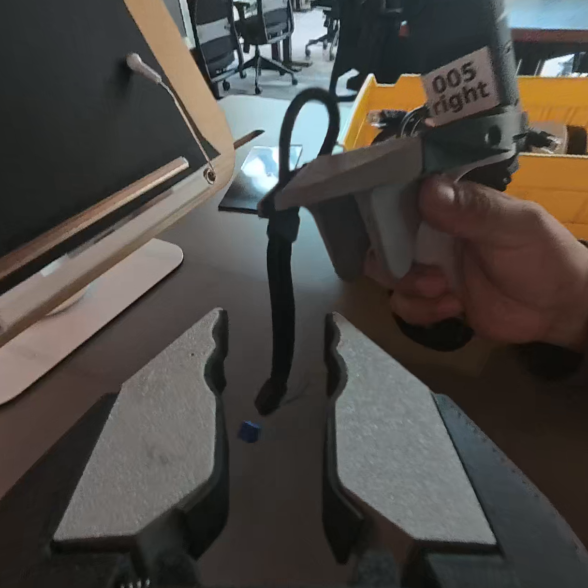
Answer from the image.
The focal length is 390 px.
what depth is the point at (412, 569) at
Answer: Approximately 0.058 metres.
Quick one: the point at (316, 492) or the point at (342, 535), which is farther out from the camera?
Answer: The point at (316, 492).
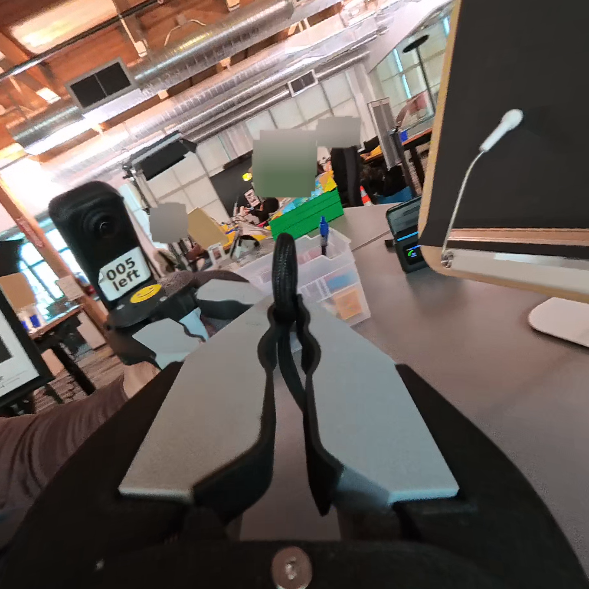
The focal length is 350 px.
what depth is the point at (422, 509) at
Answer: Approximately 0.058 metres.
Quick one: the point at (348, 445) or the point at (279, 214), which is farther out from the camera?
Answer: The point at (279, 214).
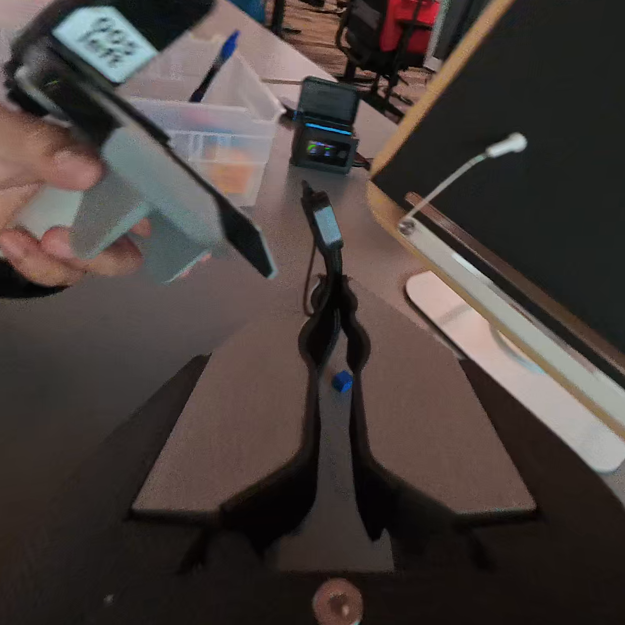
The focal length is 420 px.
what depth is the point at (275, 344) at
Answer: Approximately 0.100 metres.
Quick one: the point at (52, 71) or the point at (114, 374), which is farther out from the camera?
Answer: The point at (114, 374).
